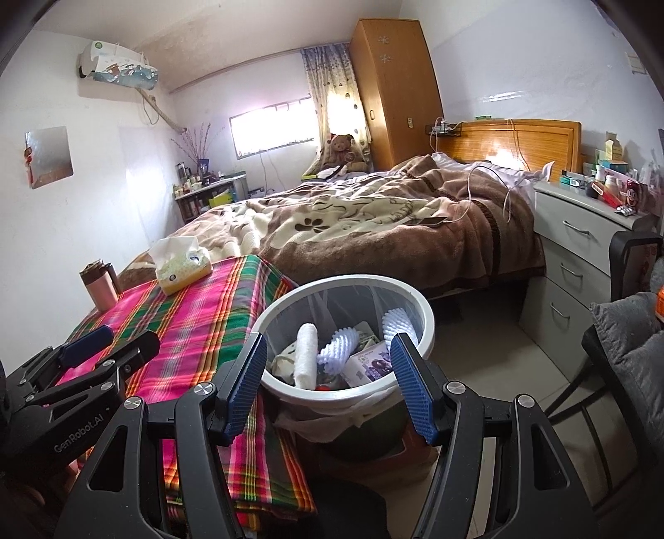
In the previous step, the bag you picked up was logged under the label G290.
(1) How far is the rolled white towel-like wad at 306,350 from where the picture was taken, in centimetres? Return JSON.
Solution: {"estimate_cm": 29.7}
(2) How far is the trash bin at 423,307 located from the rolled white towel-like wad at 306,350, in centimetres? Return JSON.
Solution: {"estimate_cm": 15.5}
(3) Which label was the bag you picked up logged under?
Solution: The bag was logged under the label G290.
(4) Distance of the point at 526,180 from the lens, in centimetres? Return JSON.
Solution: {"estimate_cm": 67.6}
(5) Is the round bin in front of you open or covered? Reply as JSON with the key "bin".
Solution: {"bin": "open"}
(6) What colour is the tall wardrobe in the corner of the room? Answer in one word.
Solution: Brown
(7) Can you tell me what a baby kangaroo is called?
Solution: A baby kangaroo is called a joey.
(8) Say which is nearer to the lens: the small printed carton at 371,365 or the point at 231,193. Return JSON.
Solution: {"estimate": "small printed carton at 371,365"}
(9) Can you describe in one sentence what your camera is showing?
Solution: Black gripper jaws are in front of a lined white bin with items in it, in a bedroom with a bed, a wardrobe, a grey chest of drawers and a table with a plaid cloth.
